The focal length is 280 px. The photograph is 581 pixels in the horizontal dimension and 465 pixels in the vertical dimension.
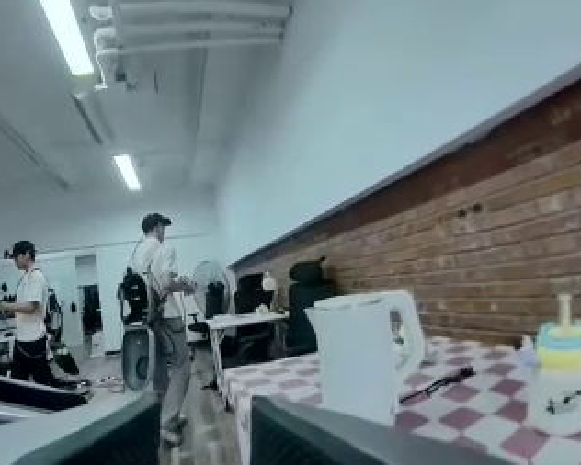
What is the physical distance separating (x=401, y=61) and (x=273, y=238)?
1823 millimetres

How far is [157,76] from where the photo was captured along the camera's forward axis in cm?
235.5

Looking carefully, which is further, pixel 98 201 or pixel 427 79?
pixel 98 201

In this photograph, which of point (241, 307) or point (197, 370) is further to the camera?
point (197, 370)

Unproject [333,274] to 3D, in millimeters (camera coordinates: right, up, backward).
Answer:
(304, -288, -1971)

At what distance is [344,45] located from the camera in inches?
52.69

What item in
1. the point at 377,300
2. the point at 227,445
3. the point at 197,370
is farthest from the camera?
the point at 197,370

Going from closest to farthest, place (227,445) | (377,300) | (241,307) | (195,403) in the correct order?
1. (377,300)
2. (227,445)
3. (195,403)
4. (241,307)

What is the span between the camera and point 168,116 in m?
3.025

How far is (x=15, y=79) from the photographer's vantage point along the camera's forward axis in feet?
5.505

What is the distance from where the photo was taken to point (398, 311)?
1.747 ft

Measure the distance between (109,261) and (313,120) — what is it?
4199 millimetres

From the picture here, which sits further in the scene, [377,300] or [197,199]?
[197,199]

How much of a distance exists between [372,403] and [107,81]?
2.508 metres

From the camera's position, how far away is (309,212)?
6.333 feet

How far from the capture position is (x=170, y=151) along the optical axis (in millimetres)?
3751

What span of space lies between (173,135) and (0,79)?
7.119 ft

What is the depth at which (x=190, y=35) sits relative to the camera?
1.724 metres

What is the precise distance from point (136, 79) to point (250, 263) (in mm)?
2655

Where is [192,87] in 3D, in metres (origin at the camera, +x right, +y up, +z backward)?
(-0.946, 1.565, -2.667)

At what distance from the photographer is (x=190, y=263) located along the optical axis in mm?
4583

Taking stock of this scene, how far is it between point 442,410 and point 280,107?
2130 mm

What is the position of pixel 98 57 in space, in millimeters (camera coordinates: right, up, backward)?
(-1203, 1262, -1450)
